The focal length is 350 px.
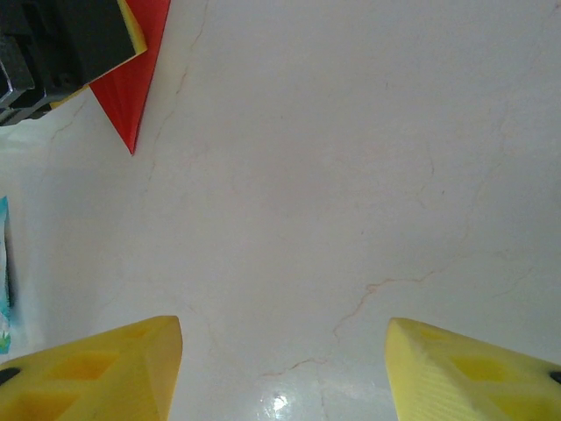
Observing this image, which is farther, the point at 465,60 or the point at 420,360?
the point at 465,60

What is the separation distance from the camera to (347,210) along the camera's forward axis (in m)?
0.154

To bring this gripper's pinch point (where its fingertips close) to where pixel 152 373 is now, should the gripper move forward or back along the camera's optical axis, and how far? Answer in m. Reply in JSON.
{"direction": "back", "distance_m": 0.018}

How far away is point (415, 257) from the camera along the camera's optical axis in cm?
13.8

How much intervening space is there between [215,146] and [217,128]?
1.1 cm

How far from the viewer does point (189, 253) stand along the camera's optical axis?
21.6 centimetres

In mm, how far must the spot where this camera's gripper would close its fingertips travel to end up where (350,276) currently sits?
68

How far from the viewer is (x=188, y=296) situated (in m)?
0.219

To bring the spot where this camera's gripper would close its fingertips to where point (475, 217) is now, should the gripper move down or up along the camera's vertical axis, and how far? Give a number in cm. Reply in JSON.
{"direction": "up", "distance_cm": 3.1}

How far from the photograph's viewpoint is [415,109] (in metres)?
0.136

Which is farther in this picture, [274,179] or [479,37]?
[274,179]

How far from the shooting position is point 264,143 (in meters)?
0.179

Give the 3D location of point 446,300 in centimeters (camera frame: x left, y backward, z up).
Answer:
(-6.5, -13.2, -3.5)

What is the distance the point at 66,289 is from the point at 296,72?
11.53 inches

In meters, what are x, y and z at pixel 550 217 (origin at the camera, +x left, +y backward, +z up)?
(-0.090, -0.113, -0.002)

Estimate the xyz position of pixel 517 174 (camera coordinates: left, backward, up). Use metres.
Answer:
(-0.082, -0.117, 0.013)

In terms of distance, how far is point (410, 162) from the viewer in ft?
0.451

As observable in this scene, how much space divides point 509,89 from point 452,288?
74mm

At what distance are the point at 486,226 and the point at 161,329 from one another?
0.372 feet

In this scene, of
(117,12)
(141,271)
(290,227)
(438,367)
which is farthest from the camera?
(141,271)

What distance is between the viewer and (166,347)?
0.278 ft

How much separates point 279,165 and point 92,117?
7.50 inches

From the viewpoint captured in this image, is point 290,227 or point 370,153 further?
point 290,227

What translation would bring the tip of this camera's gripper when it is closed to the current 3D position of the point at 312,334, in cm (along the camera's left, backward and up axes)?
(-1.5, -7.3, -2.6)

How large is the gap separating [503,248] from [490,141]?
0.125 feet

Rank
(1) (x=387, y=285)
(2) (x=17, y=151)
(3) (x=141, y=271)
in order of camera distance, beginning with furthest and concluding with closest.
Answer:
1. (2) (x=17, y=151)
2. (3) (x=141, y=271)
3. (1) (x=387, y=285)

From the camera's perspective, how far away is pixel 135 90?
0.238 m
